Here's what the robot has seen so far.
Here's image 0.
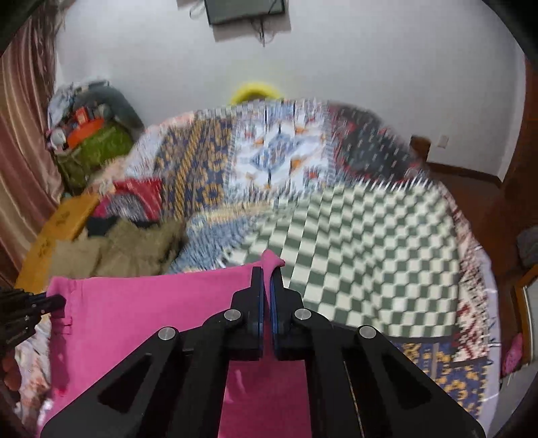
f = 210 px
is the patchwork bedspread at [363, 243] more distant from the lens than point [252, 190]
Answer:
No.
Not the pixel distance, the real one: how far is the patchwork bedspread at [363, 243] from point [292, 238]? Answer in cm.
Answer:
Approx. 9.9 cm.
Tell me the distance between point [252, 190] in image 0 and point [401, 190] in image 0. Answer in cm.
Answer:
Approx. 24.6 cm.
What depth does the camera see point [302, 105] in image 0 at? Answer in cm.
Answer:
Approx. 42.6 cm.
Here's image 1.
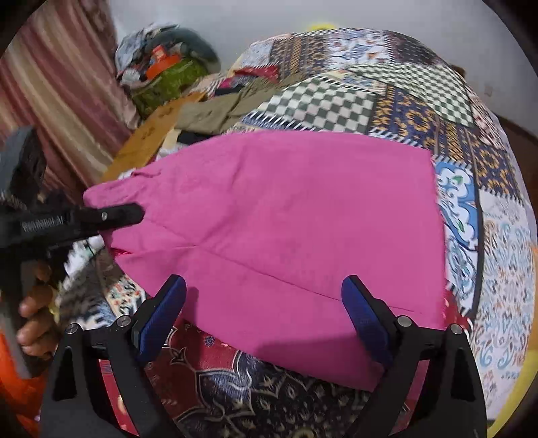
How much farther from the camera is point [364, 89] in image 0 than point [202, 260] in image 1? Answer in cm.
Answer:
77.5 cm.
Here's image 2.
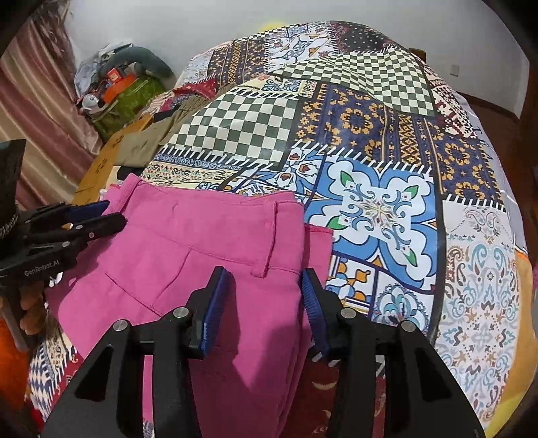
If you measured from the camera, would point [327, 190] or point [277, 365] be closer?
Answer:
Point [277, 365].
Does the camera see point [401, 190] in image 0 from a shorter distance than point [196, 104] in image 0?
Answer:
Yes.
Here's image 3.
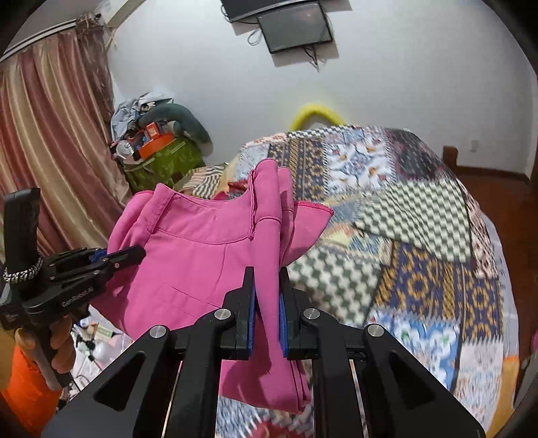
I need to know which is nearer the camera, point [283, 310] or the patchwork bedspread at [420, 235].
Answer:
Point [283, 310].
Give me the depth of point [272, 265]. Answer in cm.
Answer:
Approx. 11.3 cm.
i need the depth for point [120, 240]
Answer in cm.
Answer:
Approx. 18.0 cm.
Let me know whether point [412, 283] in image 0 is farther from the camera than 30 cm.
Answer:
No.
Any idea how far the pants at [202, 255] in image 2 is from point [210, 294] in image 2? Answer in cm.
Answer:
Approx. 4.8 cm.
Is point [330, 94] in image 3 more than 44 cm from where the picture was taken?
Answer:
Yes.
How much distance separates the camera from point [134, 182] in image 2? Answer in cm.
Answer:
Approx. 18.7 cm.
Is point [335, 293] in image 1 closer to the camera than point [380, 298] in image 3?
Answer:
Yes.
